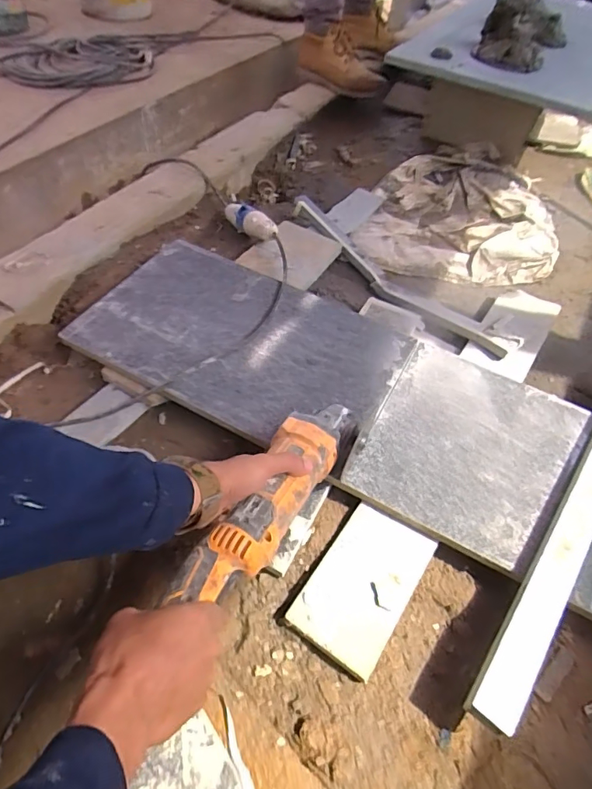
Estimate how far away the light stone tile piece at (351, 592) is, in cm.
55.0
